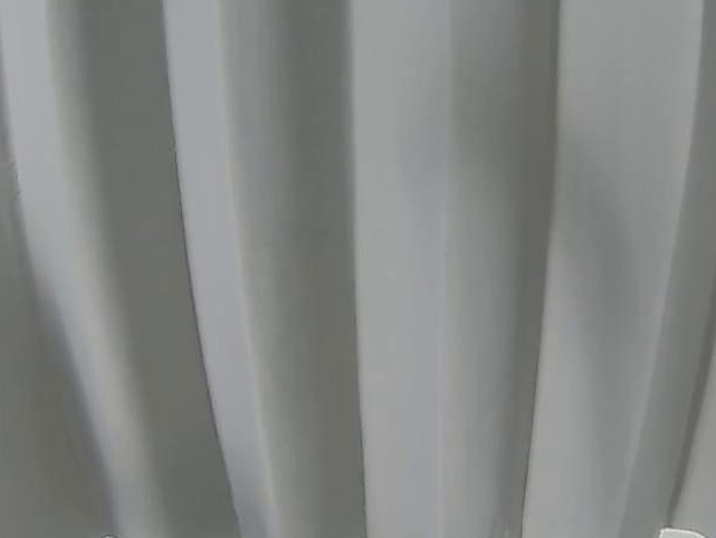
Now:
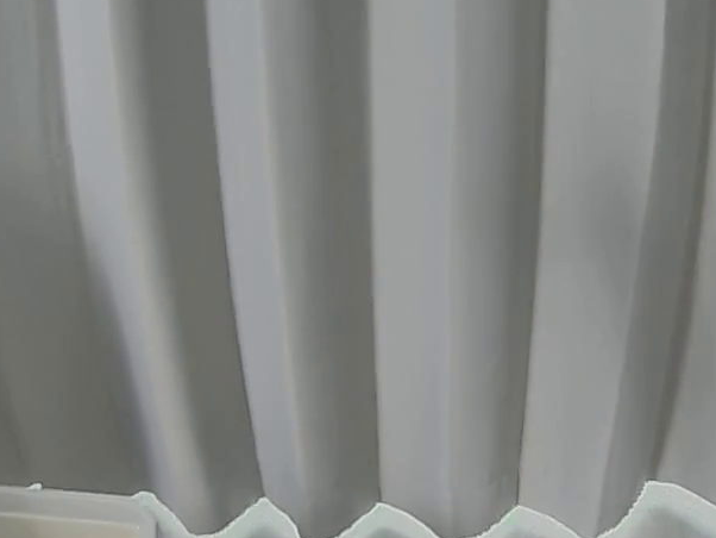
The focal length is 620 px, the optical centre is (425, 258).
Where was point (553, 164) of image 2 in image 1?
[566, 182]
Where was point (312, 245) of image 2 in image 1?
[282, 278]
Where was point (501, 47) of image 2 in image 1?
[505, 42]
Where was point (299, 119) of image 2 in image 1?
[264, 130]
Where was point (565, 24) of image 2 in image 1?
[581, 16]
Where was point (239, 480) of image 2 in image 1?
[209, 532]
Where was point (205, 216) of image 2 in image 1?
[160, 241]
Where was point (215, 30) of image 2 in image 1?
[169, 25]
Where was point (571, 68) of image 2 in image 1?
[588, 68]
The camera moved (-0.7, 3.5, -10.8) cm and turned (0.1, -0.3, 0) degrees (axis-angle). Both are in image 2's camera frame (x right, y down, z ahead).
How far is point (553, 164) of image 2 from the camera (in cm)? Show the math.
In image 1: (566, 182)
Lens distortion: small
Corrected for the turn = (566, 182) rotated by (-0.1, 0.3, 0) degrees = (569, 183)
Parallax in y = 183 - 164 = 19 px
Pixels from centre = 183 - 258 = -75 px
Depth = (focal length × move down - pixels from centre × move ahead) / parallax = (620 × 3.5 - (-75) × (-10.8)) / 19 = (2170 - 810) / 19 = 1360 / 19 = 71.6 cm
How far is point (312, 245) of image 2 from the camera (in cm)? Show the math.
In image 1: (282, 278)
Lens distortion: small
Corrected for the turn = (282, 278) rotated by (-0.1, 0.3, 0) degrees = (285, 279)
Parallax in y = 279 - 245 = 34 px
Pixels from centre = 279 - 258 = 21 px
Depth = (focal length × move down - pixels from centre × move ahead) / parallax = (620 × 3.5 - 21 × (-10.8)) / 34 = (2170 - (-226.8)) / 34 = 2396.8 / 34 = 70.5 cm
